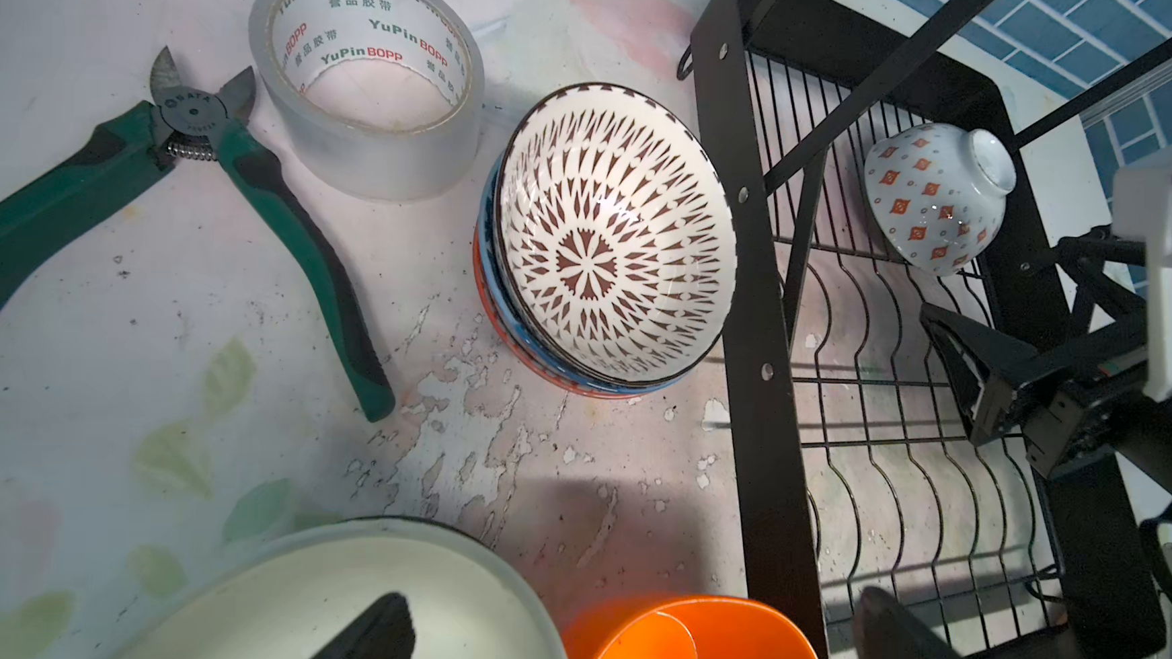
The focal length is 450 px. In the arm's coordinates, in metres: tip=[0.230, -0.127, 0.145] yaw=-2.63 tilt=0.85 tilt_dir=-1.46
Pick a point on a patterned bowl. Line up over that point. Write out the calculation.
Patterned bowl: pixel (612, 214)
Spot straight below the gripper: (504, 549)
Error right in the image ≈ 0.033 m
Error up in the image ≈ 0.149 m
Image right, in the arm's axes = (cos(yaw), sin(yaw)) = (cos(-2.63), sin(-2.63)) = (-0.872, -0.490)
Image up, in the arm's axes = (-sin(yaw), cos(yaw)) = (0.490, -0.872)
Move = error right × image right + error up × image up = 0.033 × (-0.872, -0.490) + 0.149 × (0.490, -0.872) = (0.044, -0.146) m
Goal = tip + move = (0.230, -0.127) + (0.044, -0.146) = (0.274, -0.273) m
Length of the move = √(0.044² + (-0.146)²) = 0.152 m
Lined up before the move (within 0.02 m)? 0.152 ≥ 0.02, so no
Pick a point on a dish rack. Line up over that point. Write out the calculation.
Dish rack: pixel (871, 497)
Spot straight below the gripper: (504, 549)
Error right in the image ≈ 0.243 m
Error up in the image ≈ 0.020 m
Image right, in the arm's axes = (cos(yaw), sin(yaw)) = (cos(-2.63), sin(-2.63)) = (-0.872, -0.490)
Image up, in the arm's axes = (-sin(yaw), cos(yaw)) = (0.490, -0.872)
Move = error right × image right + error up × image up = 0.243 × (-0.872, -0.490) + 0.020 × (0.490, -0.872) = (-0.202, -0.137) m
Goal = tip + move = (0.230, -0.127) + (-0.202, -0.137) = (0.028, -0.264) m
Length of the move = √((-0.202)² + (-0.137)²) = 0.244 m
Lined up before the move (within 0.02 m)? 0.244 ≥ 0.02, so no
